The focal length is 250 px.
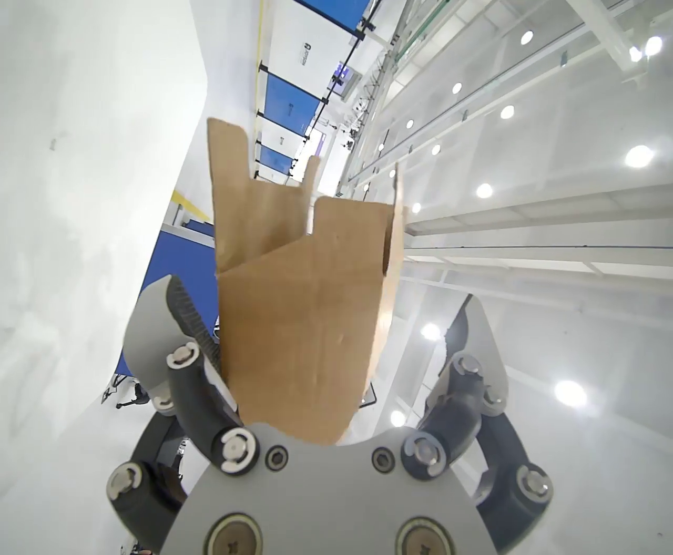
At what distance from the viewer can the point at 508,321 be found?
5.029 metres

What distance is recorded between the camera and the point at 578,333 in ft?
12.895

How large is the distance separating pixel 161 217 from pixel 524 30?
5.858m

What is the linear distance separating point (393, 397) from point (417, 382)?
724 mm

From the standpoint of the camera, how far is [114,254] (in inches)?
13.00

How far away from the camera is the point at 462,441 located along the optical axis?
67 millimetres

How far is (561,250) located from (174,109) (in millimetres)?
5333

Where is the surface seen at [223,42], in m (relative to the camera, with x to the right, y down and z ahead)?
(-0.922, -2.137, 2.081)

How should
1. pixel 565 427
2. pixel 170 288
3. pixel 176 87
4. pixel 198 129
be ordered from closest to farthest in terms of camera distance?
pixel 170 288 < pixel 176 87 < pixel 198 129 < pixel 565 427

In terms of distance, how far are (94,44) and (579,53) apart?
184.90 inches

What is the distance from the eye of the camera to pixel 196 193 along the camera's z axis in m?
2.870

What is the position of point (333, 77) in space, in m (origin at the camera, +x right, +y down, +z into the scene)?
(0.082, -3.012, 3.540)

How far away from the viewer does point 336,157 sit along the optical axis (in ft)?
23.527

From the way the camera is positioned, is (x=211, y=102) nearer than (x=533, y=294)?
Yes

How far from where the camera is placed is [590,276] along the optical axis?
385.7 centimetres

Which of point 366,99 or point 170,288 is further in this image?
point 366,99

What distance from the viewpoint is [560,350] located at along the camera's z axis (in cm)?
411.0

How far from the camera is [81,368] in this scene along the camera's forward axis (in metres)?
0.331

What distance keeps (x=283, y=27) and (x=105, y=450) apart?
5383 mm

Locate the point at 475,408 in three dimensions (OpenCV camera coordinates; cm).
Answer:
(4.6, 3.8, 7.6)

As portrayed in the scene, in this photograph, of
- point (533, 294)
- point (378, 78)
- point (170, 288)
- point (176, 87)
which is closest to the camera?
point (170, 288)

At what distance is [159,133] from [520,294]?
6.142 metres

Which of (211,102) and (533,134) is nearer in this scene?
(211,102)
